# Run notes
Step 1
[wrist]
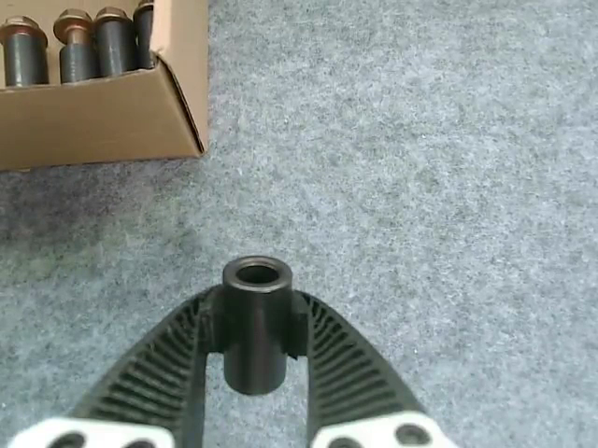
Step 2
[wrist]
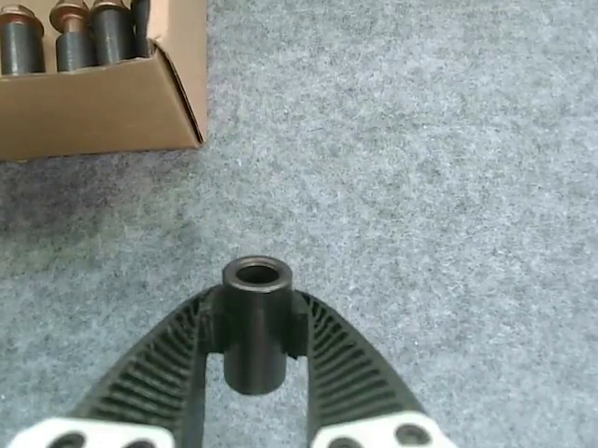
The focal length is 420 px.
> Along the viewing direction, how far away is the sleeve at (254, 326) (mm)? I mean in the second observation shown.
Roughly 114 millimeters.
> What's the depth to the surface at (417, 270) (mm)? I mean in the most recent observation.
Roughly 182 millimeters.
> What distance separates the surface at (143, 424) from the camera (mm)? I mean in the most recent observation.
Roughly 78 millimeters.
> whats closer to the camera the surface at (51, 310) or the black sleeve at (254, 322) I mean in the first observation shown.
The black sleeve at (254, 322).
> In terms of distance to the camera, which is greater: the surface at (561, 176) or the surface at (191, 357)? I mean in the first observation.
The surface at (561, 176).
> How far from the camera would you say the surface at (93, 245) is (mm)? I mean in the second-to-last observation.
Roughly 189 millimeters.
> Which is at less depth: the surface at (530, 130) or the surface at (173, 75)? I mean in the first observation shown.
The surface at (173, 75).
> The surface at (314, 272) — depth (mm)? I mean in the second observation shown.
Roughly 181 millimeters.
